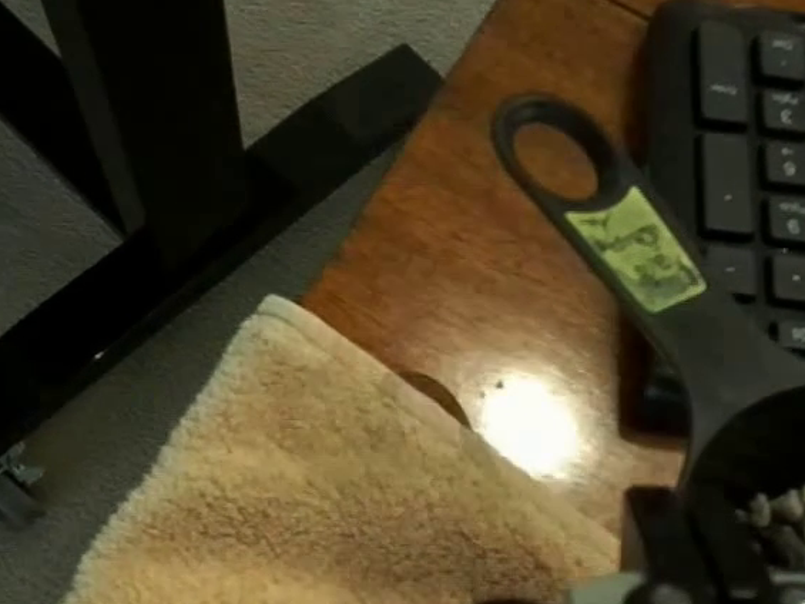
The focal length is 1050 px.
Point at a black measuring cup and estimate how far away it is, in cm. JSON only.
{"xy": [792, 425], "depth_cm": 18.2}
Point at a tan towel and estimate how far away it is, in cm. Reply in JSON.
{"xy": [324, 522], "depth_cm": 26.0}
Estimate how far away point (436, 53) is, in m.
1.181
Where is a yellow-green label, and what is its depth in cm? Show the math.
Location: (627, 237)
Endpoints: (607, 210), (680, 301)
Apparent span = √((680 - 607)² + (301 - 210)²) = 117 px
True span ≈ 2.1 cm
Distance = focal length × true span / apparent span = 1050 × 2.1 / 117 = 18.8 cm
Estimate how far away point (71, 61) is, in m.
0.657
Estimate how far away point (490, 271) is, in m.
0.296
